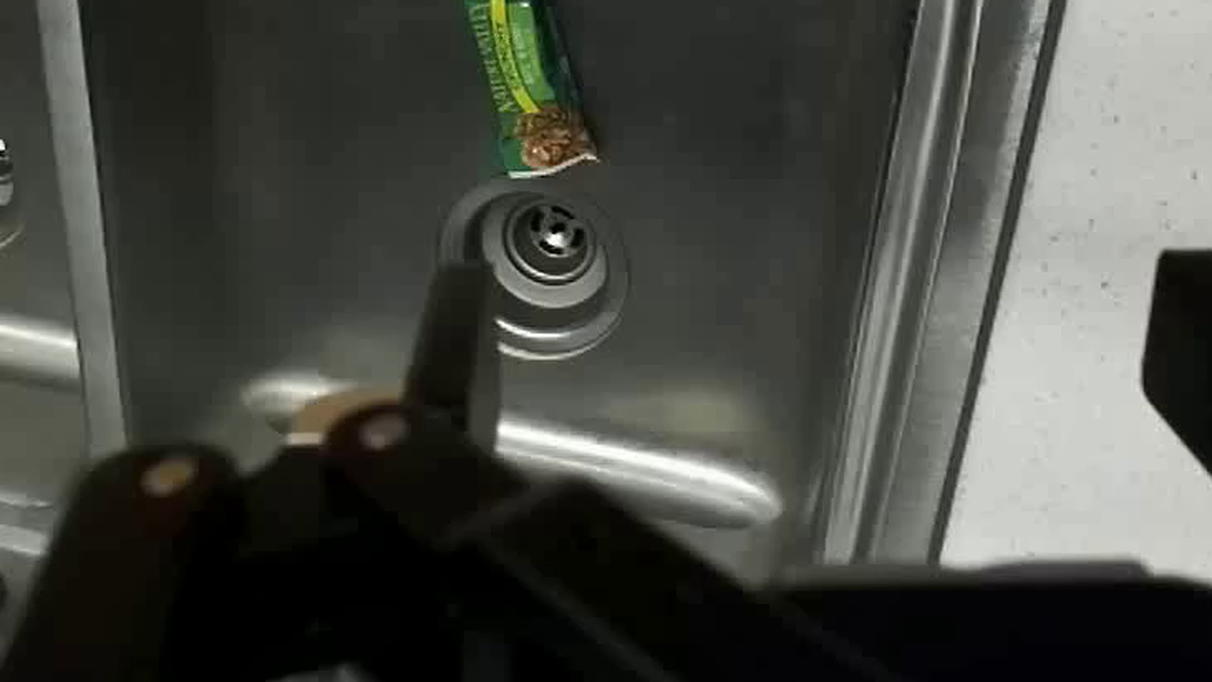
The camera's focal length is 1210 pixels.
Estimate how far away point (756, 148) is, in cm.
62.2
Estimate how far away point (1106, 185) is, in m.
0.460
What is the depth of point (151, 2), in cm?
59.3
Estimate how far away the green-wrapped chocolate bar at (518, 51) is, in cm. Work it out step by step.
True size ≈ 4.0 cm
Edges: (482, 61), (559, 41)
Size in the image = √((559 − 482)² + (61 − 41)²) = 80 px
Distance = focal length × true size / size in the image = 1210 × 4.0 / 80 = 60.5 cm
